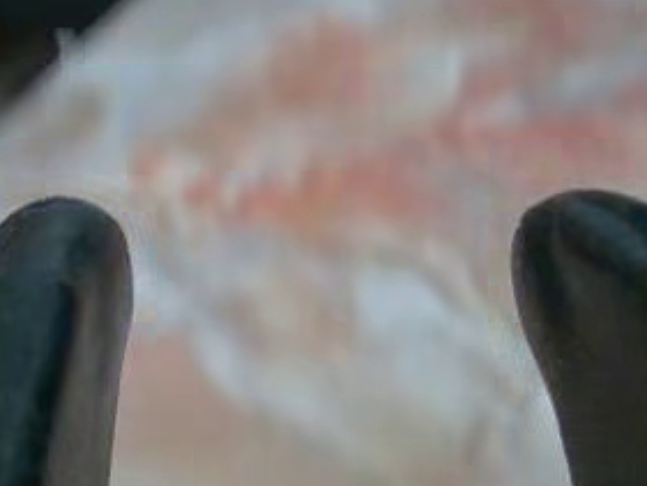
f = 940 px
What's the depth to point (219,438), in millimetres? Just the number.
223
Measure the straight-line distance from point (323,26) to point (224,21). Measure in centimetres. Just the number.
4.3
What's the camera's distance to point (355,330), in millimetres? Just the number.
258
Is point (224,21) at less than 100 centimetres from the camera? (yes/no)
Yes.
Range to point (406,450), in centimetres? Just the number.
22.6
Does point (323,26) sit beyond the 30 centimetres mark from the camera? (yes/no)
Yes.
